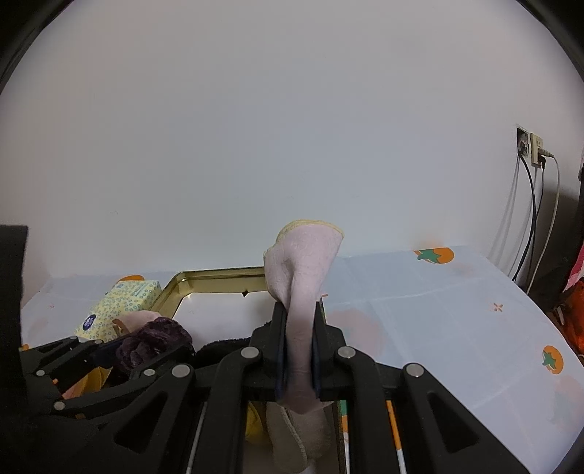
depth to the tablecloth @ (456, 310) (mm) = 249
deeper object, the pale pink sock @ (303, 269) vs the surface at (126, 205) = surface at (126, 205)
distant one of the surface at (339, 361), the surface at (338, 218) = surface at (338, 218)
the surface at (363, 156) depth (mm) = 320
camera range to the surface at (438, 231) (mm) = 390
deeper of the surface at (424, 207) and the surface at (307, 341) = surface at (424, 207)
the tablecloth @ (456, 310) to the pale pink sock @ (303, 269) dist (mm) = 273
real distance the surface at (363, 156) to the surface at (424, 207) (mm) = 157
